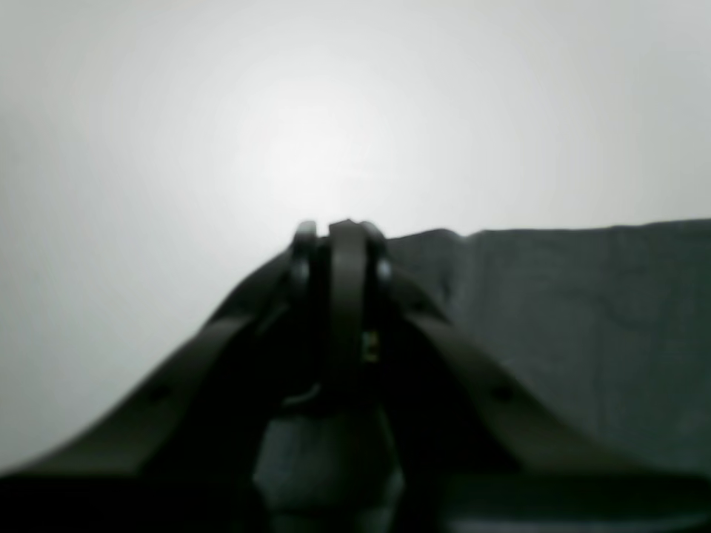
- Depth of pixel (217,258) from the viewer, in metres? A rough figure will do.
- 0.16 metres
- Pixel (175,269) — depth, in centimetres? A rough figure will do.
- 15 centimetres
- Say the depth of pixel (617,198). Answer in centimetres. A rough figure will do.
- 19 centimetres
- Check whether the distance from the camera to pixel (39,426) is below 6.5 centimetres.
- no
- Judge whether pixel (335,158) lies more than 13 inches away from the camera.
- no
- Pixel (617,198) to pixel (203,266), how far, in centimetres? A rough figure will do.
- 18 centimetres
